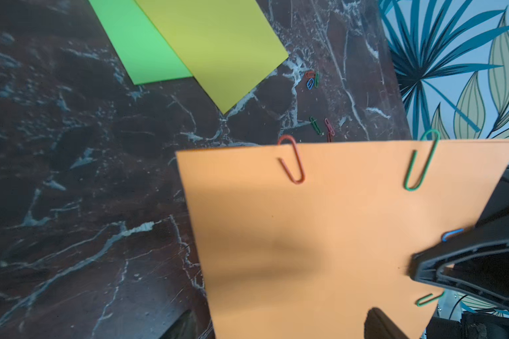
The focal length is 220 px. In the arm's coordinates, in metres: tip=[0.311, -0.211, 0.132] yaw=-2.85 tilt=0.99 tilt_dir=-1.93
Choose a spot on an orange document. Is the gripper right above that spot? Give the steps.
Orange document: at (307, 249)
Going straight down, the gripper lands at: (239, 304)
Gap right in the image ≈ 0.016 m
Gap up in the image ≈ 0.026 m
Image right, in the arm's axes = (cos(yaw), sin(yaw)) = (cos(-2.85), sin(-2.85)) = (-0.958, -0.287)
Image up, in the arm's axes = (-sin(yaw), cos(yaw)) = (0.287, -0.958)
Move = gap right × image right + gap up × image up = 0.016 × (-0.958, -0.287) + 0.026 × (0.287, -0.958) = (-0.008, -0.029) m
Target = tip + move = (0.311, -0.211) + (-0.008, -0.029) = (0.303, -0.240) m
Length of the move = √((-0.008)² + (-0.029)²) = 0.030 m
Lined up (within 0.02 m)? 0.030 ≥ 0.02, so no
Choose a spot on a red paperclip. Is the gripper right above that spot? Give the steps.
Red paperclip: at (298, 180)
Going straight down, the gripper lands at: (239, 304)
Gap right in the image ≈ -0.004 m
Gap up in the image ≈ 0.052 m
Image right, in the arm's axes = (cos(yaw), sin(yaw)) = (cos(-2.85), sin(-2.85)) = (-0.958, -0.287)
Image up, in the arm's axes = (-sin(yaw), cos(yaw)) = (0.287, -0.958)
Move = gap right × image right + gap up × image up = -0.004 × (-0.958, -0.287) + 0.052 × (0.287, -0.958) = (0.019, -0.049) m
Target = tip + move = (0.311, -0.211) + (0.019, -0.049) = (0.330, -0.260) m
Length of the move = √(0.019² + (-0.049)²) = 0.053 m
Lined up (within 0.02 m)? 0.053 ≥ 0.02, so no
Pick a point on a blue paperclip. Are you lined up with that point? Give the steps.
Blue paperclip: at (451, 233)
Going straight down, the gripper lands at: (239, 304)
Gap right in the image ≈ 0.083 m
Gap up in the image ≈ 0.034 m
Image right, in the arm's axes = (cos(yaw), sin(yaw)) = (cos(-2.85), sin(-2.85)) = (-0.958, -0.287)
Image up, in the arm's axes = (-sin(yaw), cos(yaw)) = (0.287, -0.958)
Move = gap right × image right + gap up × image up = 0.083 × (-0.958, -0.287) + 0.034 × (0.287, -0.958) = (-0.070, -0.056) m
Target = tip + move = (0.311, -0.211) + (-0.070, -0.056) = (0.241, -0.267) m
Length of the move = √((-0.070)² + (-0.056)²) = 0.090 m
Lined up (within 0.02 m)? 0.090 ≥ 0.02, so no
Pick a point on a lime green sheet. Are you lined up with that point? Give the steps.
Lime green sheet: at (151, 61)
Going straight down, the gripper lands at: (239, 304)
Gap right in the image ≈ -0.046 m
Gap up in the image ≈ 0.173 m
Image right, in the arm's axes = (cos(yaw), sin(yaw)) = (cos(-2.85), sin(-2.85)) = (-0.958, -0.287)
Image up, in the arm's axes = (-sin(yaw), cos(yaw)) = (0.287, -0.958)
Move = gap right × image right + gap up × image up = -0.046 × (-0.958, -0.287) + 0.173 × (0.287, -0.958) = (0.094, -0.153) m
Target = tip + move = (0.311, -0.211) + (0.094, -0.153) = (0.405, -0.364) m
Length of the move = √(0.094² + (-0.153)²) = 0.180 m
Lined up (within 0.02 m)? 0.180 ≥ 0.02, so no
